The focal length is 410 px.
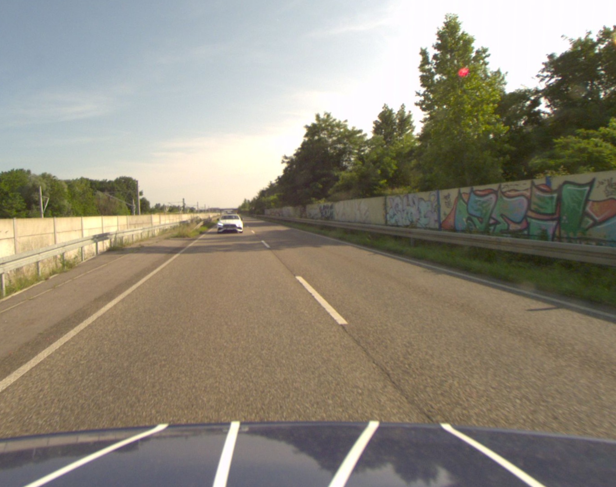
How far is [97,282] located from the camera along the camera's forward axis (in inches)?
366

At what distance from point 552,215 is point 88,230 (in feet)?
98.0

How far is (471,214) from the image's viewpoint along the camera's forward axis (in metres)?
15.9

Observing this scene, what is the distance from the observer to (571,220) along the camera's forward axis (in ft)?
38.3

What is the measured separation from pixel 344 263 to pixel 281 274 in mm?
2702

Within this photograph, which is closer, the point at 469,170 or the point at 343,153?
the point at 469,170

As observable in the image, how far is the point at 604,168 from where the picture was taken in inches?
851

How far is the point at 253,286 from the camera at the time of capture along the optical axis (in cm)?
917

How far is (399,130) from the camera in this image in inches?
2233

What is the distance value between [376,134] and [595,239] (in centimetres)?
4138

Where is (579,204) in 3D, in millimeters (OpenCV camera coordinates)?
(6460, -994, 11386)

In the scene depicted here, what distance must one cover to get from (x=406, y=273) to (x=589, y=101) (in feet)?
77.9

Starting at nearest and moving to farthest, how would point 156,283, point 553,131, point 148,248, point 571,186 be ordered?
point 156,283 → point 571,186 → point 148,248 → point 553,131

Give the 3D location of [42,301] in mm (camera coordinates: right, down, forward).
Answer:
(-5235, 1160, 7346)

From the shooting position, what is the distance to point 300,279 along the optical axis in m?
9.92

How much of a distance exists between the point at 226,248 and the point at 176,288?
29.7 ft

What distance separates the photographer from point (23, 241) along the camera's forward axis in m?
20.1

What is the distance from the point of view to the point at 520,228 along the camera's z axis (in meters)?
13.5

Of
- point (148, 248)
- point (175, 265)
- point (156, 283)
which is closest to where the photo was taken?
point (156, 283)

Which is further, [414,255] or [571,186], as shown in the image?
[414,255]

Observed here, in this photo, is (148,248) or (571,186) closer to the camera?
(571,186)

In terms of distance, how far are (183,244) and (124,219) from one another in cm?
2453

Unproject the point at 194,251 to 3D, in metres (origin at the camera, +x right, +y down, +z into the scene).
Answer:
(-4.96, 0.34, 17.08)
